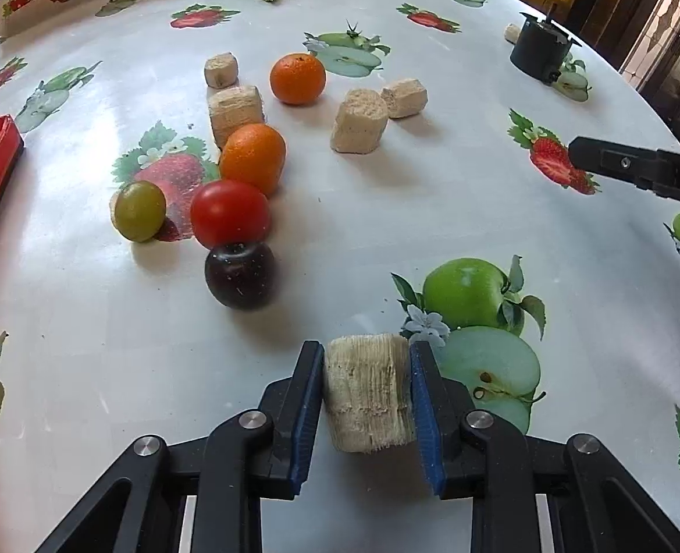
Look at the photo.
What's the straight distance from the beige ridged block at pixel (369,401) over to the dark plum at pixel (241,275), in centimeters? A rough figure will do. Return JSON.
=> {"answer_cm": 6}
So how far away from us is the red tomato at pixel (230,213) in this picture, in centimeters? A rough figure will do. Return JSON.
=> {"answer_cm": 14}
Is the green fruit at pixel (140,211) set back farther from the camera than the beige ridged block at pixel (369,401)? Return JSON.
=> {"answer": true}
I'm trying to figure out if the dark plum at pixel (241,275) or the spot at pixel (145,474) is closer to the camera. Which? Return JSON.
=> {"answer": "spot at pixel (145,474)"}
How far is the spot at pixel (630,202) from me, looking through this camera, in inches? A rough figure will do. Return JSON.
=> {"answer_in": 9}
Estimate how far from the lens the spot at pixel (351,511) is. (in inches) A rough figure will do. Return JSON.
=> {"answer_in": 4}
